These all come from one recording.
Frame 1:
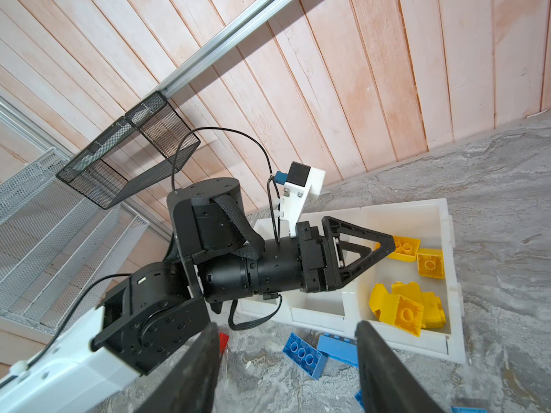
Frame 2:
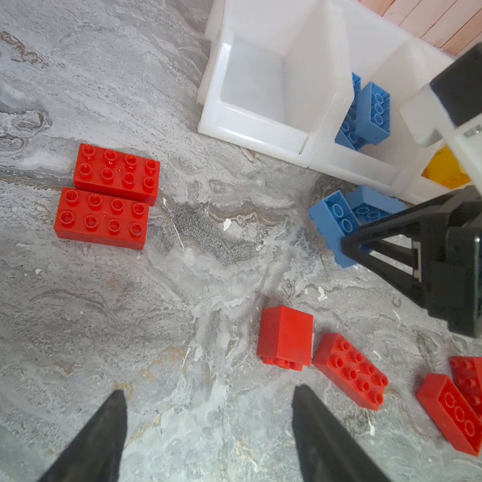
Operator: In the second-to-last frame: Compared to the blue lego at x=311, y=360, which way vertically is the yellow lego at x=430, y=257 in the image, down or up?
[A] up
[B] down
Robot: A
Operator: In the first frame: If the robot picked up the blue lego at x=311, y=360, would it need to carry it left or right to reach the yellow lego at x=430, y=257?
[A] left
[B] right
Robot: B
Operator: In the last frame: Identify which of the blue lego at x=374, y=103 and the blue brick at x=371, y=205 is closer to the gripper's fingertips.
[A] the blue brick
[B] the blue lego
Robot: A
